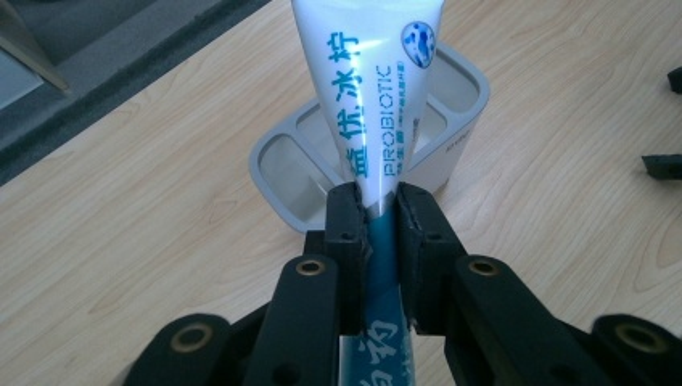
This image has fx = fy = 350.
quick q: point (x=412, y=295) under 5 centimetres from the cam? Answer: no
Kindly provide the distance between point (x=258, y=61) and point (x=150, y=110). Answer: Close to 128 millimetres.
